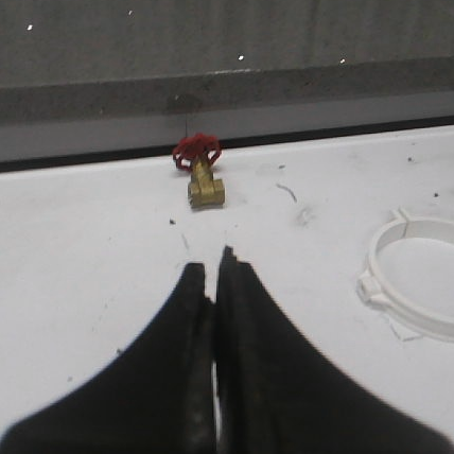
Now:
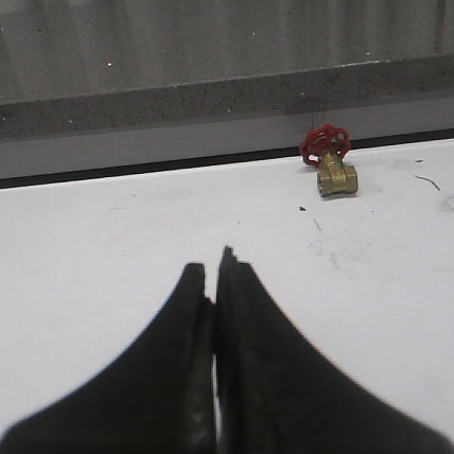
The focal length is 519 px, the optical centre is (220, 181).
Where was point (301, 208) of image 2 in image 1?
[171, 221]
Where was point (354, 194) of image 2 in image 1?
[221, 206]
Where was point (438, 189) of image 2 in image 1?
[295, 200]
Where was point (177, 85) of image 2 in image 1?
[44, 85]
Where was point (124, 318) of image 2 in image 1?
out of view
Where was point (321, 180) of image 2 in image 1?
[192, 193]
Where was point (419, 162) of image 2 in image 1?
[281, 168]
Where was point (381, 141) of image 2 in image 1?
[251, 141]
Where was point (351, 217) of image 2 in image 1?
[216, 231]
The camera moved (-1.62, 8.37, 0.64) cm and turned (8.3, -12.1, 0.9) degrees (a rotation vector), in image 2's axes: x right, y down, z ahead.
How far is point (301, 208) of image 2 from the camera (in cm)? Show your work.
In image 1: (171, 221)
Lens distortion: small
Corrected for the turn = (171, 221) rotated by (-8.3, 12.1, -0.9) degrees = (283, 298)
Parallax in y = 298 - 208 = 90 px
Pixels from centre = 298 - 181 = 117 px
Depth = (focal length * move down - pixels from centre * move ahead) / parallax = (519 * 8.37 - 117 * 0.64) / 90 = (4344.03 - 74.88) / 90 = 4269.15 / 90 = 47.4 cm
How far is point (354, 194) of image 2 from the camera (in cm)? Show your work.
In image 1: (221, 206)
Lens distortion: small
Corrected for the turn = (221, 206) rotated by (-8.3, 12.1, -0.9) degrees = (335, 283)
Parallax in y = 283 - 194 = 89 px
Pixels from centre = 283 - 181 = 102 px
Depth = (focal length * move down - pixels from centre * move ahead) / parallax = (519 * 8.37 - 102 * 0.64) / 89 = (4344.03 - 65.28) / 89 = 4278.75 / 89 = 48.1 cm
